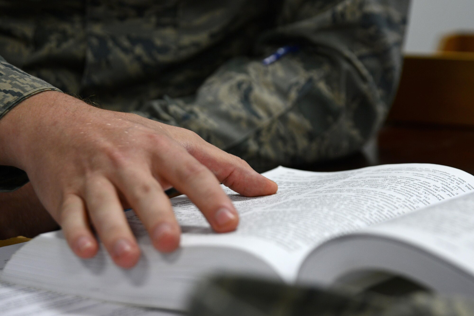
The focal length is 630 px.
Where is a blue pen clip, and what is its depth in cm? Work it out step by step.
Location: (280, 54)
Endpoints: (262, 62), (297, 45)
Apparent size = sqrt((297 - 262)^2 + (62 - 45)^2) = 39 px
Physical size ≈ 4.0 cm
Depth = focal length * physical size / apparent size = 630 * 4.0 / 39 = 64.6 cm
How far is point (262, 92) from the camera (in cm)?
60.1
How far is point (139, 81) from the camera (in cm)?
65.0
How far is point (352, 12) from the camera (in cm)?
61.7
